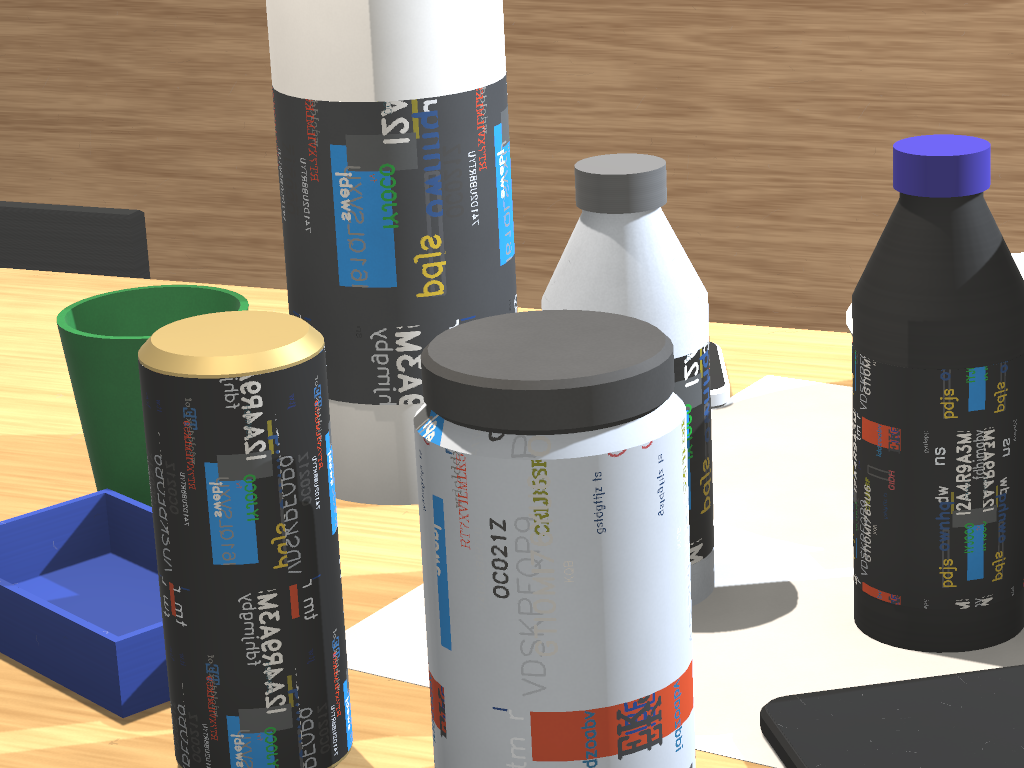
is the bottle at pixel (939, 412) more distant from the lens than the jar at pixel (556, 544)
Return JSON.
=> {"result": true}
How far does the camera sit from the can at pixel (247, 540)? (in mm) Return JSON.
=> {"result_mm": 732}
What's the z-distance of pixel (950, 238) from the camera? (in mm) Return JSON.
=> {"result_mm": 801}
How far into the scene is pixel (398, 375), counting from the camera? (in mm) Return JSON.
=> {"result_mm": 968}
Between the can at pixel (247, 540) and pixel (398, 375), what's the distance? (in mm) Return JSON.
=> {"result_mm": 243}
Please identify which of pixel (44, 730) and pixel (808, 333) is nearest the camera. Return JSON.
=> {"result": "pixel (44, 730)"}
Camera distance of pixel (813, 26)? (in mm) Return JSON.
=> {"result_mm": 3307}
